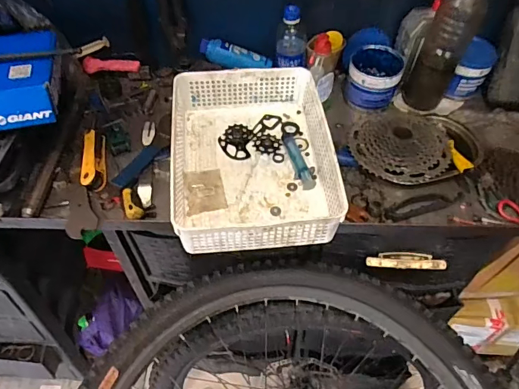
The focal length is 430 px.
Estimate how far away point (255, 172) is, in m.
0.658
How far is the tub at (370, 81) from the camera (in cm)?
85.0
